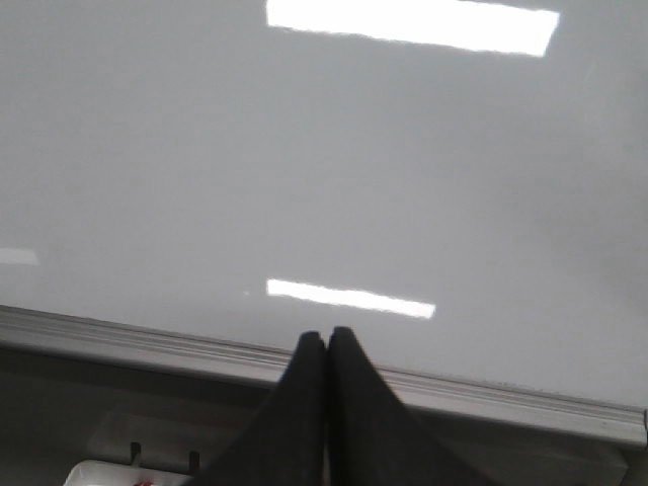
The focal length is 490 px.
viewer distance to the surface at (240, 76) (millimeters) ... 284
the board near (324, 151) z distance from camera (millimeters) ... 278
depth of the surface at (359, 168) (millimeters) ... 277
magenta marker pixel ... Magenta marker not visible.
